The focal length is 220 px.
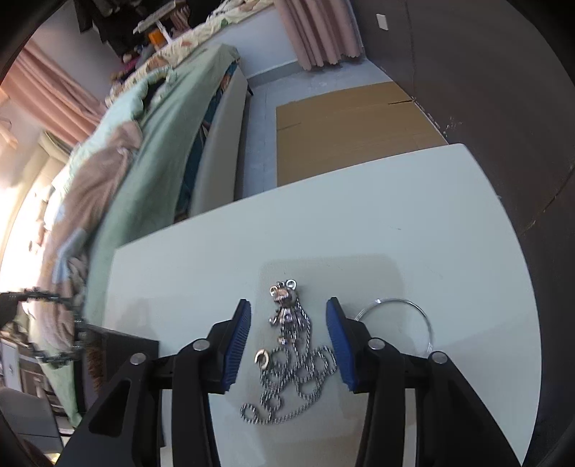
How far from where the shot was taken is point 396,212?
0.137 metres

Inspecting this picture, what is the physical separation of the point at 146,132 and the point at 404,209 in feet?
2.065

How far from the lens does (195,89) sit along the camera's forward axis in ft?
1.853

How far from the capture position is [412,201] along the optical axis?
0.134 metres

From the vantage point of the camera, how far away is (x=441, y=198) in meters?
0.126

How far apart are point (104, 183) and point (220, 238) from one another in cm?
43.4

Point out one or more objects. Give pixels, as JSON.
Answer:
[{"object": "silver bear-pendant chain", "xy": [291, 356]}]

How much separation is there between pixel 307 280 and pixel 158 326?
5.92 inches

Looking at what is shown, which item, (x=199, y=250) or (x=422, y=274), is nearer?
(x=422, y=274)

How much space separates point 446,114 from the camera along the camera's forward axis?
0.534 meters

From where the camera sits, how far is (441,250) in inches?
4.53

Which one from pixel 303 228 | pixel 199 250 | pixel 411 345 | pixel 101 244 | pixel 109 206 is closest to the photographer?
pixel 411 345

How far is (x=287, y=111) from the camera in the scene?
3.283 feet

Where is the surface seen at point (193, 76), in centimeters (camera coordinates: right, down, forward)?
(-36.1, -65.7, 60.7)

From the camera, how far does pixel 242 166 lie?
91.9cm

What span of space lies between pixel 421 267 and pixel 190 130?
0.636m

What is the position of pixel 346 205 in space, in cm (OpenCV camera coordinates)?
(4.2, -2.9, 15.3)

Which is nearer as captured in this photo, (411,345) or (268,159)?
(411,345)
